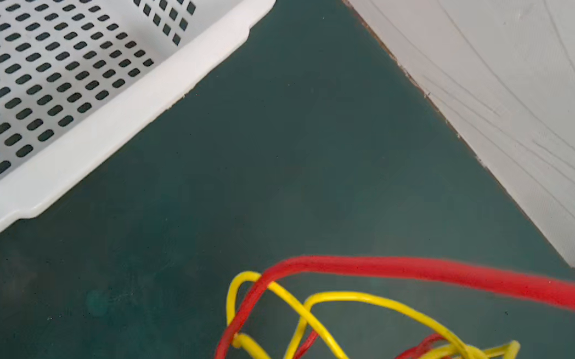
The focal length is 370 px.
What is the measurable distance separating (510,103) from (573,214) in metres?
0.145

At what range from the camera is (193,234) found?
0.826 feet

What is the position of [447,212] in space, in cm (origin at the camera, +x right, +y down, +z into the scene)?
(15.2, 3.0, 38.1)

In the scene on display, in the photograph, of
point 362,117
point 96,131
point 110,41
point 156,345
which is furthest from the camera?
point 362,117

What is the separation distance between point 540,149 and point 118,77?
17.97 inches

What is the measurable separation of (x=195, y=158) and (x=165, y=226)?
0.055m

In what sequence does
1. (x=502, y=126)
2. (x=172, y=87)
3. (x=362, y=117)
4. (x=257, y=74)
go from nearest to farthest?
1. (x=172, y=87)
2. (x=257, y=74)
3. (x=362, y=117)
4. (x=502, y=126)

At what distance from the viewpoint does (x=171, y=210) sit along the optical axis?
0.821 feet

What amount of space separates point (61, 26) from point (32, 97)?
2.53 inches

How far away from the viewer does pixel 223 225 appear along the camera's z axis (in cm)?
26.5

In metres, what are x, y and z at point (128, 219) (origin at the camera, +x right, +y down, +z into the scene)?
(-0.107, 0.025, 0.233)

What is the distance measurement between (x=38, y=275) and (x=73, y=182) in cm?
10.5

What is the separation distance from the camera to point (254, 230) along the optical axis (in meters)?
0.275

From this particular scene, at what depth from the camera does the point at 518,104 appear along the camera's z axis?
448 millimetres

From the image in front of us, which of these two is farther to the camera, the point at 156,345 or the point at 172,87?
the point at 156,345

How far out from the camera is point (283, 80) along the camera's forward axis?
34.7 centimetres

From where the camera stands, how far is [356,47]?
1.360 feet

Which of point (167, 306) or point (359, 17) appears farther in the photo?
point (359, 17)

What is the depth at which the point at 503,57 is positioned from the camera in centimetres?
43.4

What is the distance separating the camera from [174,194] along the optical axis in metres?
0.256

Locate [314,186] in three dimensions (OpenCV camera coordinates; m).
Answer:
(0.020, 0.006, 0.317)

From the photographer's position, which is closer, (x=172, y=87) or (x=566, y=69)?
(x=172, y=87)

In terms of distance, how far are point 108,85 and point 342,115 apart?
212 millimetres
